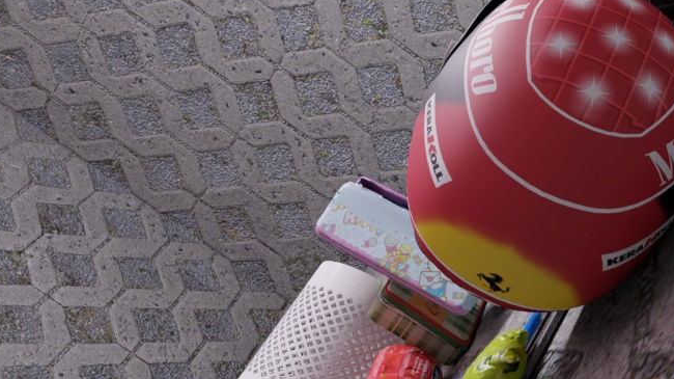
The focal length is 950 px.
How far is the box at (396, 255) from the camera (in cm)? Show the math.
Edge pixels: (323, 211), (480, 302)
Physical size ≈ 19.9 cm
Apparent size = √((480 − 323)² + (302 − 211)²) = 181 px
Depth = focal length × physical size ÷ apparent size = 950 × 19.9 ÷ 181 = 104.4 cm
